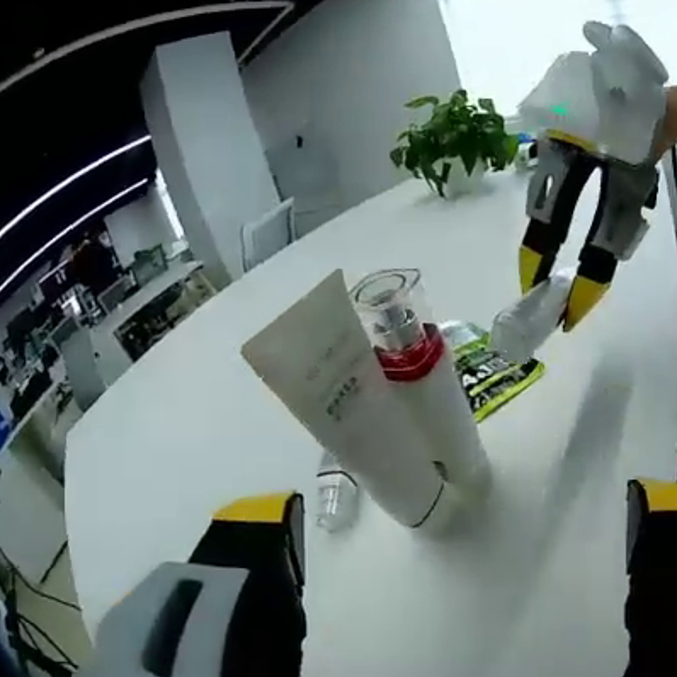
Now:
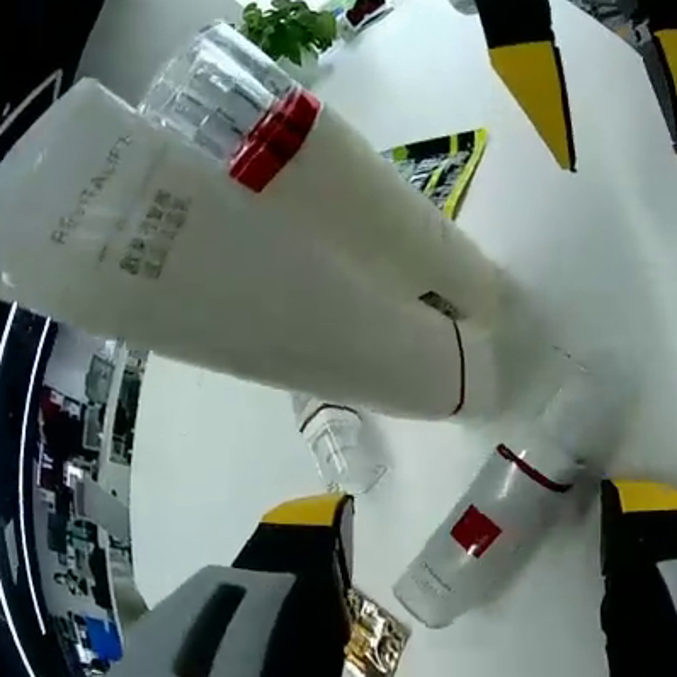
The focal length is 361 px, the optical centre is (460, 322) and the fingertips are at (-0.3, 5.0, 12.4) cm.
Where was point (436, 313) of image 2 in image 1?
[436, 473]
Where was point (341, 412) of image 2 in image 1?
[348, 480]
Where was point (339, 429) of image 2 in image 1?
[342, 489]
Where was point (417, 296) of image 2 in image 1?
[432, 460]
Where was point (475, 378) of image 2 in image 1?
[436, 515]
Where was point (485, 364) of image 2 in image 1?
[446, 511]
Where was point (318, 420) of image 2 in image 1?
[333, 478]
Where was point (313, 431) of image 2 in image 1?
[326, 481]
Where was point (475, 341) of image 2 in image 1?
[448, 497]
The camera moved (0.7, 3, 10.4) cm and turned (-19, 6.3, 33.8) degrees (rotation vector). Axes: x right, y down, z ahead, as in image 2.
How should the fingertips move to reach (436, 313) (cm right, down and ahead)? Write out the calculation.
Same point in image 1: (436, 473)
Lens distortion: too large to triangulate
Depth ≈ 13.4 cm
Right of the camera = (x − centre x) × depth / focal length = (436 − 460) × 13.4 / 361 = -0.9 cm
Down from the camera = (y − centre y) × depth / focal length = (313 − 322) × 13.4 / 361 = -0.3 cm
Offset = (right, down, depth) − fingertips = (-0.9, -0.3, 13.4) − (-0.3, 5.0, 12.4) = (-0.6, -5.3, 1.0) cm
Would the fingertips close on that exact spot? no
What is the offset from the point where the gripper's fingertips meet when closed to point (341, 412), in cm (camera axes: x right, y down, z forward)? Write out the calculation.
Same point in image 1: (348, 480)
Lens distortion: too large to triangulate
Depth ≈ 18.0 cm
Right of the camera ≈ -6.4 cm
Down from the camera ≈ 4.8 cm
Offset = (right, down, depth) − fingertips = (-6.4, 4.8, 18.0) − (-0.3, 5.0, 12.4) = (-6.1, -0.2, 5.6) cm
Would the fingertips close on that exact spot? no
